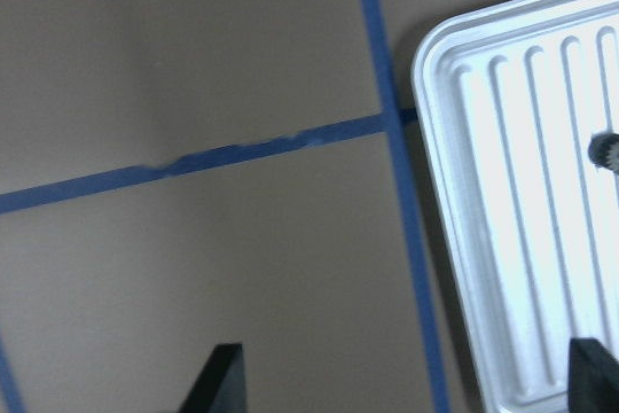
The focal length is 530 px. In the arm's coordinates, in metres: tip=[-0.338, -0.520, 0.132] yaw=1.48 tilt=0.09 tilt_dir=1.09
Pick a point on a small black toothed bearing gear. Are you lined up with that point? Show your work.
Small black toothed bearing gear: pixel (614, 152)
Where the gripper would land: (362, 226)
Gap right in the image: about 0.142 m
Gap up in the image: about 0.038 m
Image right, in the arm's axes = (cos(yaw), sin(yaw)) = (cos(1.48), sin(1.48)) = (0.091, 0.996)
Image up, in the arm's axes = (-sin(yaw), cos(yaw)) = (-0.996, 0.091)
Move = gap right * image right + gap up * image up = 0.142 * (0.091, 0.996) + 0.038 * (-0.996, 0.091) = (-0.025, 0.145) m
Goal = tip + move = (-0.338, -0.520) + (-0.025, 0.145) = (-0.363, -0.375) m
Length of the move = sqrt((-0.025)^2 + 0.145^2) = 0.147 m
Lined up (within 0.02 m)? 0.147 >= 0.02, so no
